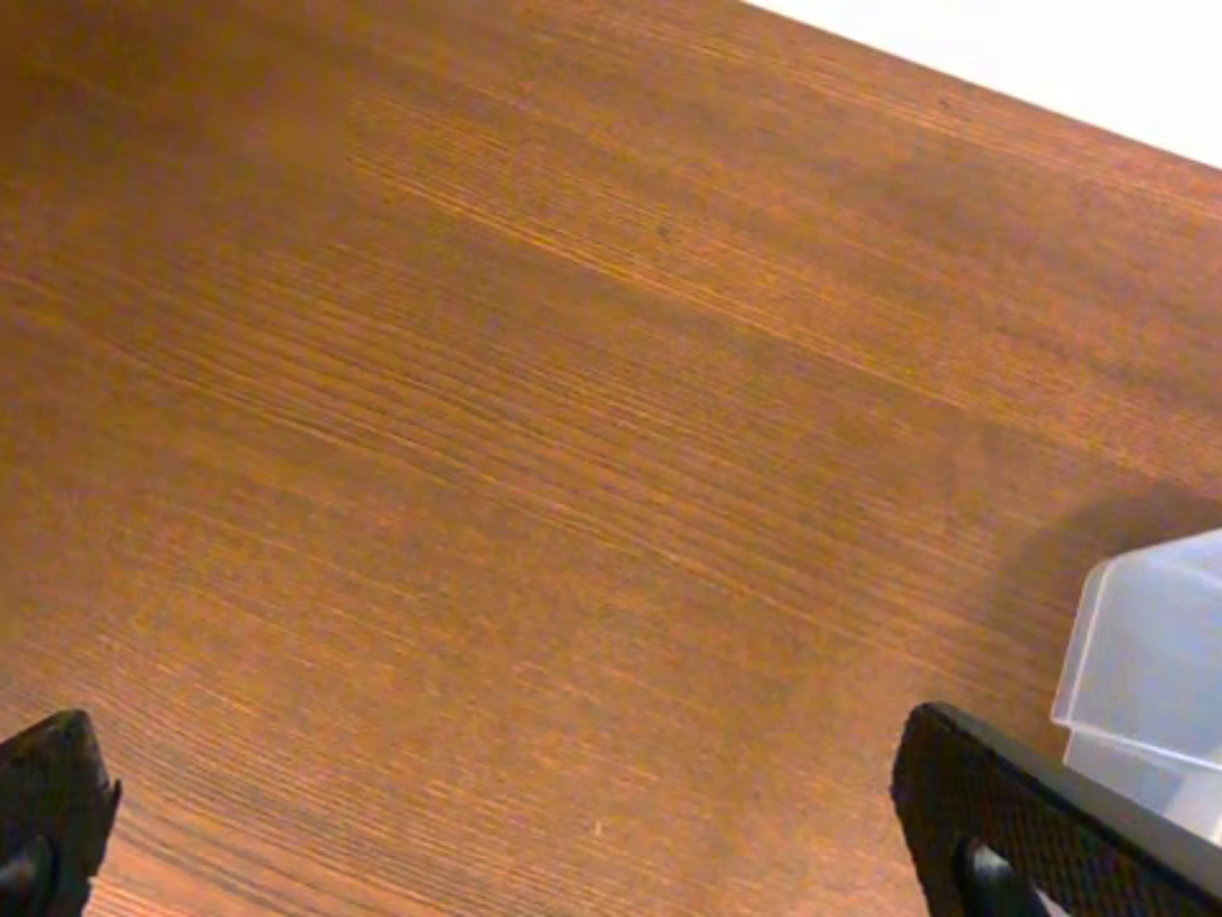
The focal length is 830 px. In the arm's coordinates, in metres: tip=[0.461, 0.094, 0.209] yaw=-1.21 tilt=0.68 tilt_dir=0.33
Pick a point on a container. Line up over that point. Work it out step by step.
Container: pixel (1190, 689)
Where the gripper would land: (493, 683)
Offset right in the image ~ 0.263 m
Offset up in the image ~ -0.001 m
Image right, in the arm's axes = (cos(yaw), sin(yaw)) = (cos(-1.21), sin(-1.21)) = (0.353, -0.936)
Image up, in the arm's axes = (-sin(yaw), cos(yaw)) = (0.936, 0.353)
Move = offset right * image right + offset up * image up = 0.263 * (0.353, -0.936) + (-0.001) * (0.936, 0.353) = (0.092, -0.247) m
New position = tip + move = (0.461, 0.094) + (0.092, -0.247) = (0.553, -0.153) m
Length of the move = sqrt(0.092**2 + (-0.247)**2) = 0.264 m
Lined up already (within 0.02 m)? 0.264 >= 0.02, so no
